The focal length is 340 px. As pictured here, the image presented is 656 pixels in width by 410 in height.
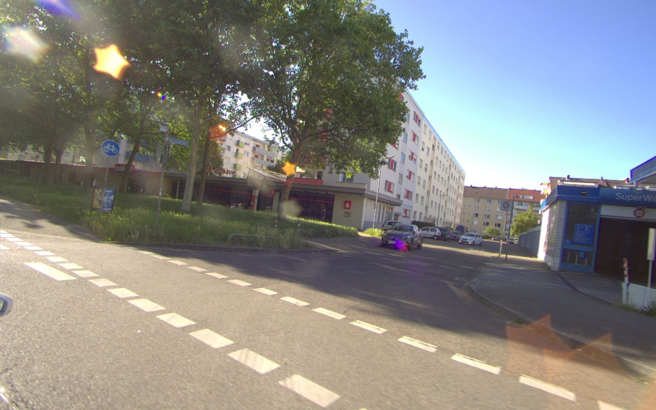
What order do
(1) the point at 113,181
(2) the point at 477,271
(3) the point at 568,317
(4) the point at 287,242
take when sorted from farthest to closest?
(1) the point at 113,181
(2) the point at 477,271
(4) the point at 287,242
(3) the point at 568,317

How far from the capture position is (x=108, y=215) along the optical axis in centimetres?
1097

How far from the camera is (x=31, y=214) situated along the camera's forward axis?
1218 centimetres

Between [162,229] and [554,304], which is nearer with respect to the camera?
[554,304]

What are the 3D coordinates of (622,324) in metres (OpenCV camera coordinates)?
(5.65, 2.04, 6.49)

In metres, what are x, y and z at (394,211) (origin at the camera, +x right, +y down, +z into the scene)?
(8.73, -0.31, 45.33)

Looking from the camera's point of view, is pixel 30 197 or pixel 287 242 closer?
pixel 287 242

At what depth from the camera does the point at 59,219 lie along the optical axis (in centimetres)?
1201

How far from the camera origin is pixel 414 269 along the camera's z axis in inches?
489

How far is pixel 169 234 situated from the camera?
10594 millimetres

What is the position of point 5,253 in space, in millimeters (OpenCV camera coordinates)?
(-6088, 714, 6336)

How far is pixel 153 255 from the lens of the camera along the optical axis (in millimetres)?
8075

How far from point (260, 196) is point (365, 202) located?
14.4 m

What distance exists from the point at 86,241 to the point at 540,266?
68.0ft

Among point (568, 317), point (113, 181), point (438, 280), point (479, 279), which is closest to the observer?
point (568, 317)

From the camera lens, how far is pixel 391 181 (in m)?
43.1

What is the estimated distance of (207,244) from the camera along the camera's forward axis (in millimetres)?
10539

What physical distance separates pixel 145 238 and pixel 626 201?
20049mm

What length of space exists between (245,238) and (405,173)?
1555 inches

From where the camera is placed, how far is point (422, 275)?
1113 cm

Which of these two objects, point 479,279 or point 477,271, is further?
point 477,271

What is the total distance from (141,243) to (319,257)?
221 inches

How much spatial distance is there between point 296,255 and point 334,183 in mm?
27789
